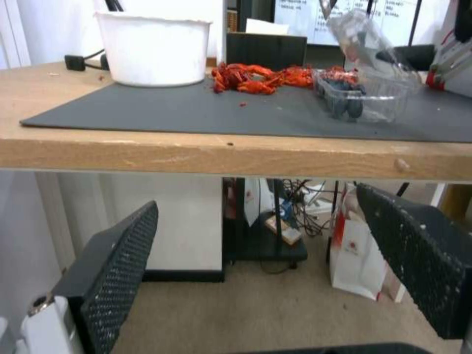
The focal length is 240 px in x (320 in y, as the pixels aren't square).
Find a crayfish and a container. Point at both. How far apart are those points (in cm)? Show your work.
Crayfish: pixel (233, 76), depth ~ 43.8 cm
Container: pixel (153, 50), depth ~ 41.2 cm
Difference in the image plane ~ 14.1 cm
Depth difference = 43.8 - 41.2 = 2.6 cm
Distance = sqrt(difference in the image plane**2 + depth difference**2) = sqrt(14.1**2 + 2.6**2) = 14.3 cm
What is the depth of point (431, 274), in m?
0.076
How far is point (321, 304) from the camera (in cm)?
108.1
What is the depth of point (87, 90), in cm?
41.0
